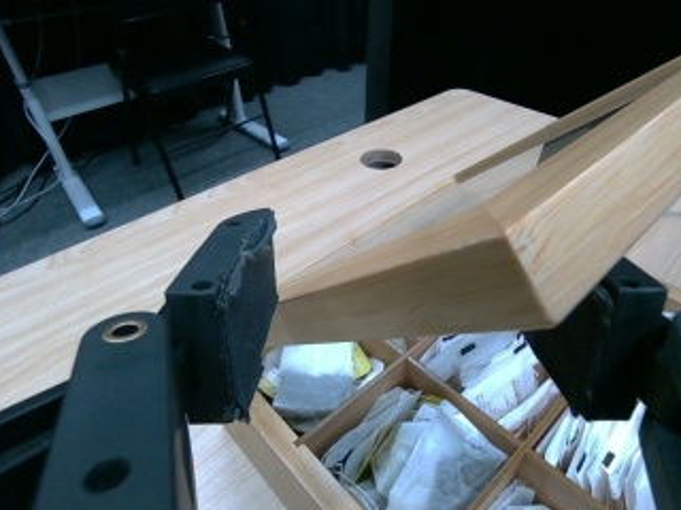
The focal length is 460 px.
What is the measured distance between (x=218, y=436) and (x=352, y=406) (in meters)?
0.115

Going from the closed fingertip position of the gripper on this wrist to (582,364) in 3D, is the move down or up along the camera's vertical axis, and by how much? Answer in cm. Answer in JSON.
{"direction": "down", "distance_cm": 1.7}

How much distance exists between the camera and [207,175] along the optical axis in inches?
75.74

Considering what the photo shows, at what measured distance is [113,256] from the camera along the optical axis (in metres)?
0.432

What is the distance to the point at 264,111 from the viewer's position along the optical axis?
1921 mm

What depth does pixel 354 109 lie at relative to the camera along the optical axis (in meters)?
2.431

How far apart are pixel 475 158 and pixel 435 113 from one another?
134 millimetres

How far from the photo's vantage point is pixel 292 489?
21.0 centimetres

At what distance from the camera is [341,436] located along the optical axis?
214 mm

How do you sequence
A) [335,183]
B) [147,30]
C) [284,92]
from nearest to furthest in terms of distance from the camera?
1. [335,183]
2. [147,30]
3. [284,92]

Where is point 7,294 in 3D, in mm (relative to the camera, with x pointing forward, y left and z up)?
(399, 279, -33)

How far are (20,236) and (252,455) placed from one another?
176.6 centimetres

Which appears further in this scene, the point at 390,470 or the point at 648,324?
the point at 390,470

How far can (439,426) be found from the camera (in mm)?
204

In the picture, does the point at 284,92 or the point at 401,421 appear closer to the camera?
the point at 401,421

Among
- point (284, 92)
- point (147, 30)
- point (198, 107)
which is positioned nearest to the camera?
point (147, 30)

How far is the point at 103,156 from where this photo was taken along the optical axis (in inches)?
82.23

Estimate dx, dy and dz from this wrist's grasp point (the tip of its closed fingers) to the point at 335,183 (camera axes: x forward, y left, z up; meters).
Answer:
(0.401, 0.021, 0.081)

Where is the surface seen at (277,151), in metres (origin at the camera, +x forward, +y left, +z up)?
(1.986, 0.264, 0.440)

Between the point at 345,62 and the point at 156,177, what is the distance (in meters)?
1.572

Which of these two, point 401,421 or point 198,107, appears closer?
point 401,421

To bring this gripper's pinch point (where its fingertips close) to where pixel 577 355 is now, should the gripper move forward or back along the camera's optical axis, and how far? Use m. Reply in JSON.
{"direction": "back", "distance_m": 0.030}

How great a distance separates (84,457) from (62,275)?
420 mm

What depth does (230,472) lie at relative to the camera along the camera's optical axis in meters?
0.268

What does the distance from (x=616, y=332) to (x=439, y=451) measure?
149 millimetres

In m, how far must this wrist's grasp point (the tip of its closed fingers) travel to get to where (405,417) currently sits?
0.129

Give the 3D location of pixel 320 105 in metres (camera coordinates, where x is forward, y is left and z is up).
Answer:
(2.497, 0.106, 0.809)
